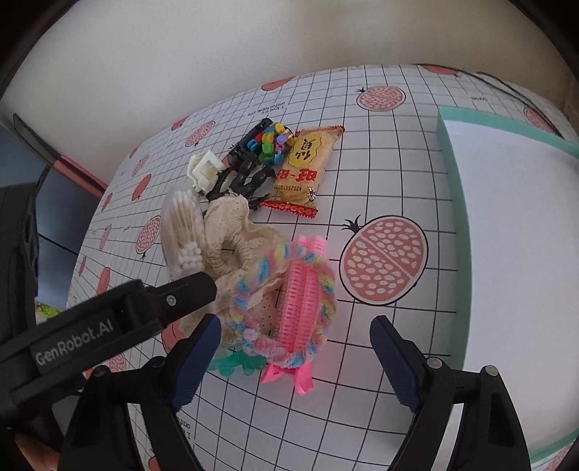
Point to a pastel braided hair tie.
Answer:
[290, 308]

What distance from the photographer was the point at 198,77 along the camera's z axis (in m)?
0.387

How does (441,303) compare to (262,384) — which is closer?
(441,303)

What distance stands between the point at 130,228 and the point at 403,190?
43.3 cm

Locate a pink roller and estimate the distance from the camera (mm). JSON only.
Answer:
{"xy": [304, 294], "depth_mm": 134}

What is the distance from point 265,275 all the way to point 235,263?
5.8 cm

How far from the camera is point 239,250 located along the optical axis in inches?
6.70

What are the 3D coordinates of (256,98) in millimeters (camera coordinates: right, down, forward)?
(-69, -286, 327)

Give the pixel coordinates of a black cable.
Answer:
(507, 83)

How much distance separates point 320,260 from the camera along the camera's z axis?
136 mm

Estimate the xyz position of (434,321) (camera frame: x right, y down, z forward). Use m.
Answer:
(0.093, 0.044, 0.122)

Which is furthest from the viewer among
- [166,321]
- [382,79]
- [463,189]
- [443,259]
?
[382,79]

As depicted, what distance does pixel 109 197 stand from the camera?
51.3cm

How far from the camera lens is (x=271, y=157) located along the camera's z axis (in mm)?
212

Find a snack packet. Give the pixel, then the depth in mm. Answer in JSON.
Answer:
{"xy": [304, 170], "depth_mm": 177}

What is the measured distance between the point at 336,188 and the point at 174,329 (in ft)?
0.705

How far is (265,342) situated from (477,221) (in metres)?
0.172

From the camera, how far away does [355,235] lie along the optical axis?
167 millimetres

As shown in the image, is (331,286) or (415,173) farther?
(415,173)

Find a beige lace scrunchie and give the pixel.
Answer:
(235,236)

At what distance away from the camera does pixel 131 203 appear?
15.06 inches

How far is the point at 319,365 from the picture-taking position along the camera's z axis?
14.2cm
